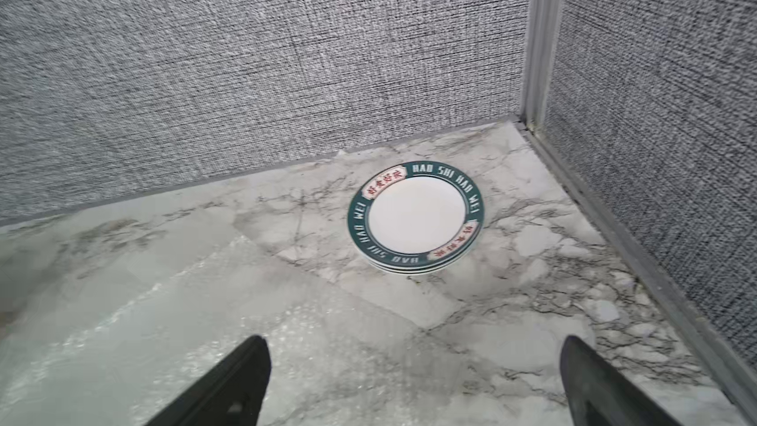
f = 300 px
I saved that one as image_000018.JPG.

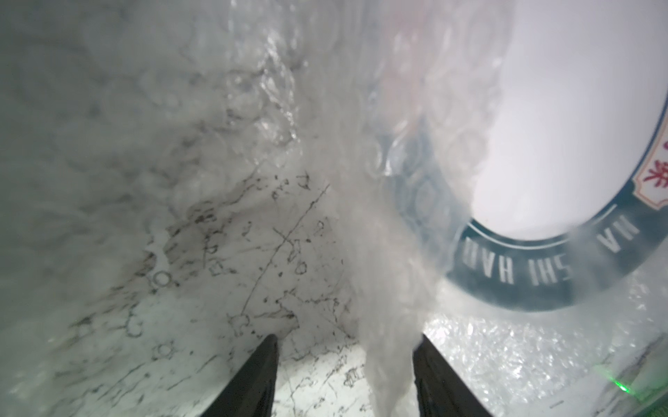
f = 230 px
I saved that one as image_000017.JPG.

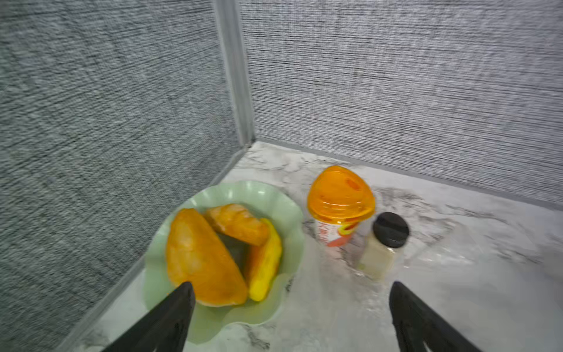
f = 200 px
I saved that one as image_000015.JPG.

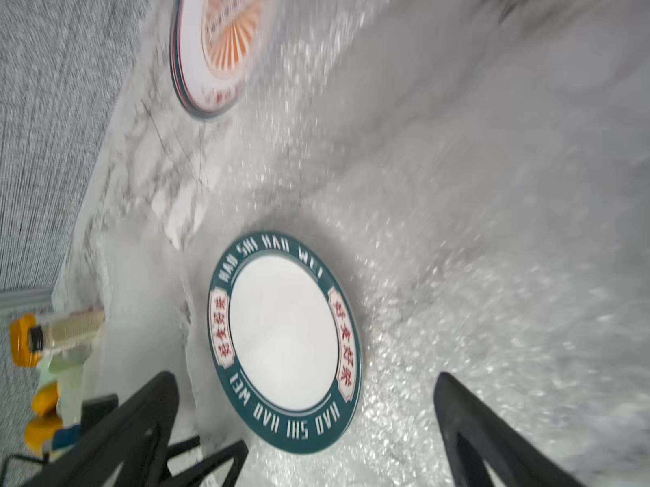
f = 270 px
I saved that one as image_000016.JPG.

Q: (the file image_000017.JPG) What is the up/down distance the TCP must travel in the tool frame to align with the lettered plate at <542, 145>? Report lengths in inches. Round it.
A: I'd say 3 inches up.
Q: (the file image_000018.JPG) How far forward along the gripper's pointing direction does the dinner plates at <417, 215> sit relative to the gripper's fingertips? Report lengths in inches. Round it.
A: 12 inches more.
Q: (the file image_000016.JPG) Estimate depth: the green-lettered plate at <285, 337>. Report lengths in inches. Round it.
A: Roughly 10 inches.
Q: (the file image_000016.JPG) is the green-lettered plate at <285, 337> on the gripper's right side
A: Nope
